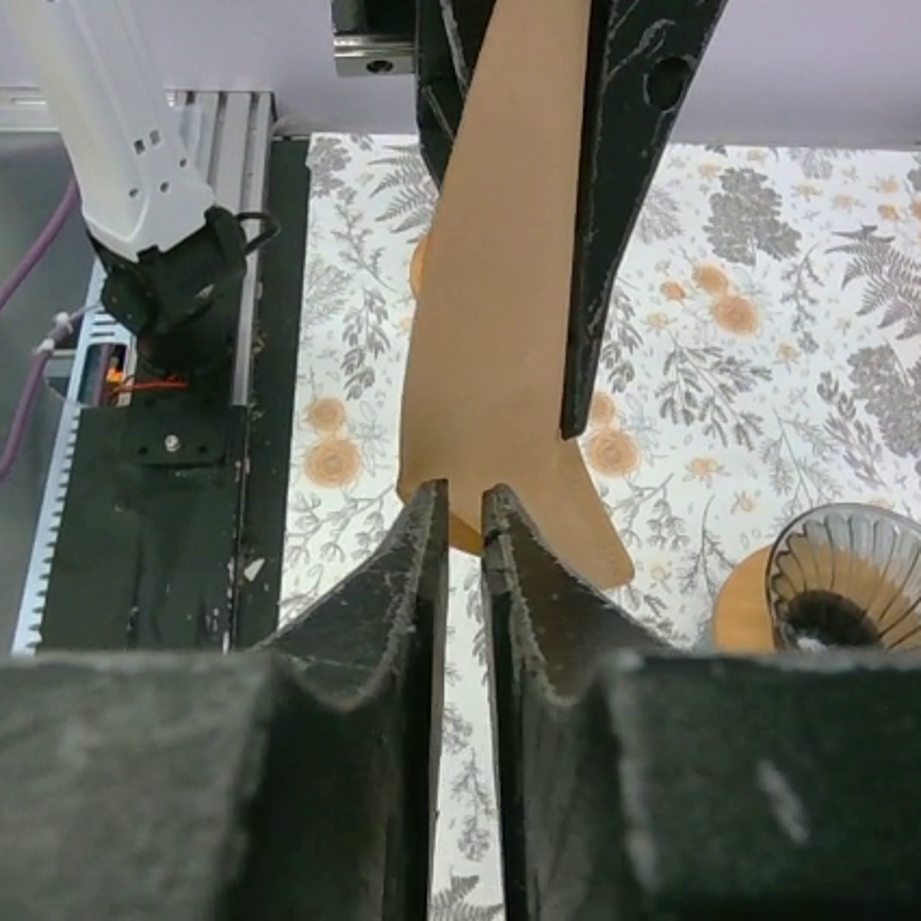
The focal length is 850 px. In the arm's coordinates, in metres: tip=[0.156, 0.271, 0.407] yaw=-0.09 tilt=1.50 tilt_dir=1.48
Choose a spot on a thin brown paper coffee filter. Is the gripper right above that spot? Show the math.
Thin brown paper coffee filter: pixel (486, 358)
Going straight down, the gripper lands at: (395, 844)
Error right in the picture ~ 0.004 m
Error up in the picture ~ 0.024 m
Picture right, in the arm's axes = (cos(yaw), sin(yaw)) = (cos(-0.09), sin(-0.09)) = (0.996, -0.090)
Picture up, in the arm's axes = (-sin(yaw), cos(yaw)) = (0.090, 0.996)
Move = error right * picture right + error up * picture up = 0.004 * (0.996, -0.090) + 0.024 * (0.090, 0.996) = (0.006, 0.024) m
New position = tip + move = (0.156, 0.271) + (0.006, 0.024) = (0.162, 0.295) m
Length of the move = sqrt(0.006**2 + 0.024**2) = 0.025 m
Lined up (within 0.02 m)? 0.025 >= 0.02, so no
